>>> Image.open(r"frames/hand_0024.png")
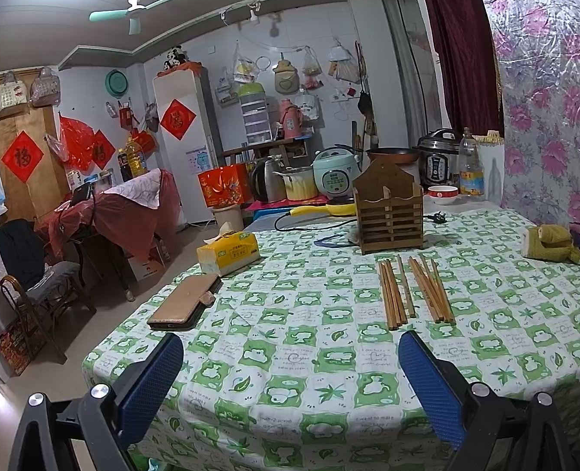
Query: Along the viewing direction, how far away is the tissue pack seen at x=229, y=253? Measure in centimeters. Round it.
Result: approximately 56 cm
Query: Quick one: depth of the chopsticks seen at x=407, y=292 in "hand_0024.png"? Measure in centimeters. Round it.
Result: approximately 38 cm
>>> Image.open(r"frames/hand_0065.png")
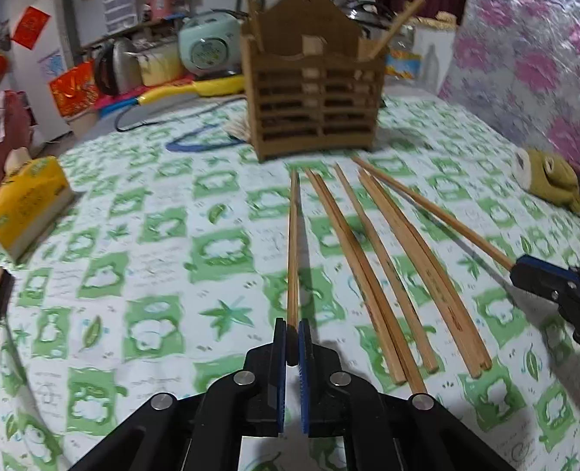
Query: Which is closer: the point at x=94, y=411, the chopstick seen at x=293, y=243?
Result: the point at x=94, y=411
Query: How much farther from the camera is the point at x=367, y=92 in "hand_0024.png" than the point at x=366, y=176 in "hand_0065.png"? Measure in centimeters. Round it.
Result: 201 cm
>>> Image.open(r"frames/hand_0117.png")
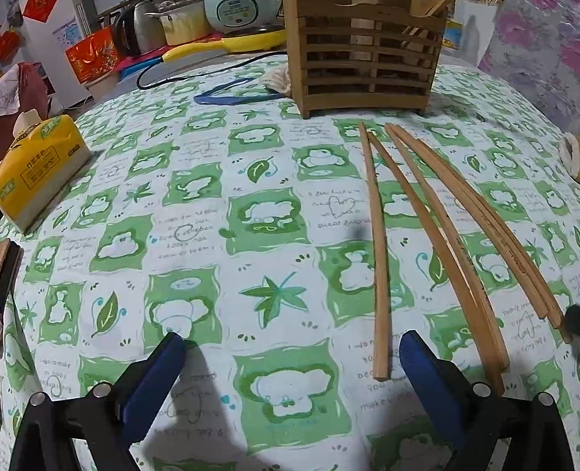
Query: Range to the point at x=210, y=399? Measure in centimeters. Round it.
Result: approximately 9 cm
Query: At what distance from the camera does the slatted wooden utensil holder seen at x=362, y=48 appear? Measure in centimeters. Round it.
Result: approximately 19 cm
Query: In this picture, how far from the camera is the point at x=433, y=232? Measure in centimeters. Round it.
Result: approximately 14 cm
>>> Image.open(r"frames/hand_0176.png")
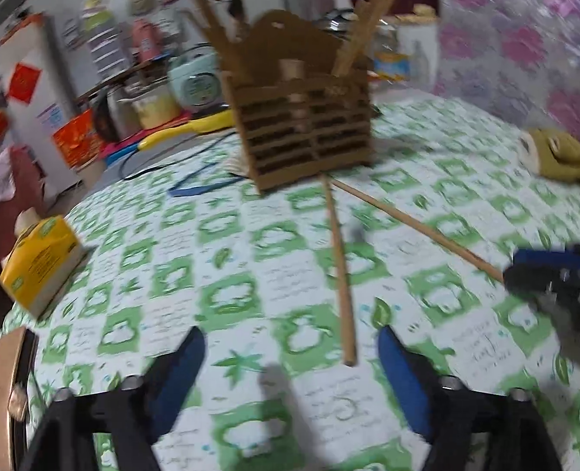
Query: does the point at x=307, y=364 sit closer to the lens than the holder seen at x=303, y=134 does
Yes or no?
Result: yes
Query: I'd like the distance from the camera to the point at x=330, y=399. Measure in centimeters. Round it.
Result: approximately 12 cm
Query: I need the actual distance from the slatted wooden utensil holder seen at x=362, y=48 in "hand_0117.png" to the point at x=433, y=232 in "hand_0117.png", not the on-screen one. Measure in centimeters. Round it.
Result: approximately 17 cm
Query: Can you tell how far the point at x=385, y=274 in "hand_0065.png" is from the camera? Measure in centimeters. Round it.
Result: approximately 17 cm
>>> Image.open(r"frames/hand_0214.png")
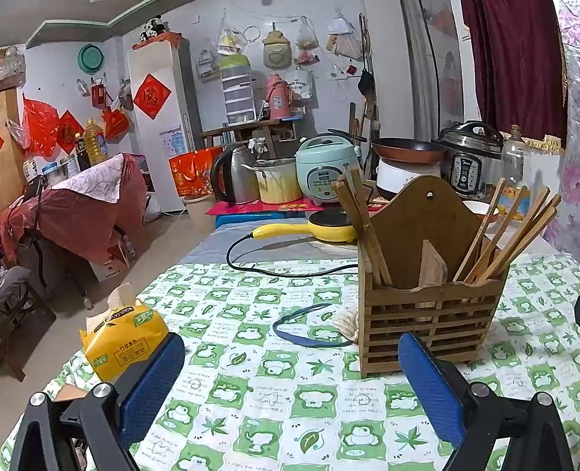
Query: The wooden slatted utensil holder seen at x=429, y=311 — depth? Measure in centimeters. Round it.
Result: approximately 21 cm
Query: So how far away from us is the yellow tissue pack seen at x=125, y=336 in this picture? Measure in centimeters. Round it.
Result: approximately 26 cm
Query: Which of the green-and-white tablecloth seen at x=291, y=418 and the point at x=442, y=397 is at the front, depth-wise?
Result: the point at x=442, y=397
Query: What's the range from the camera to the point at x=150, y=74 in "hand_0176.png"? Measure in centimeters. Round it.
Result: approximately 153 cm
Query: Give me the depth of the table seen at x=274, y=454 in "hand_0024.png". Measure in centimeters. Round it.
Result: approximately 21 cm
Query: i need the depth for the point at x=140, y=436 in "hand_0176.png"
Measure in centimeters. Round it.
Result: approximately 4 cm
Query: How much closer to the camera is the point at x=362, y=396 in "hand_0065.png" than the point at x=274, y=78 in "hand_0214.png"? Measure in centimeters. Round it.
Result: 172 cm
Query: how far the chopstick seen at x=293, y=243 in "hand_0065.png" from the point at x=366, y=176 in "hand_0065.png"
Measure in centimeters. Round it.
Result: approximately 12 cm
